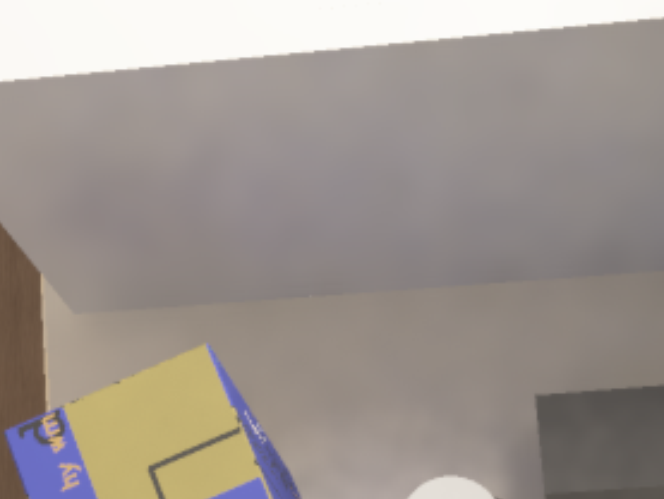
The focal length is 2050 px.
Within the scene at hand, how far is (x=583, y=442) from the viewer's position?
0.799 meters

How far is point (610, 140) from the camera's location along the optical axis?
2.369 ft

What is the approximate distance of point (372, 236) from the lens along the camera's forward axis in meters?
0.805

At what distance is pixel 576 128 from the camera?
710mm

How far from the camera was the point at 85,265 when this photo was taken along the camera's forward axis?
0.824m

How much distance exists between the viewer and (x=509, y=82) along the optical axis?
671 millimetres

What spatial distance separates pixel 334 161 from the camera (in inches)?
28.74

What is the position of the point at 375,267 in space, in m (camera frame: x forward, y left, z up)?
(0.841, -0.017, -0.007)

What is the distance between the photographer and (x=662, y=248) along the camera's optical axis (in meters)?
0.832

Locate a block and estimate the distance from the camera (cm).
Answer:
[648, 447], 79.6 cm
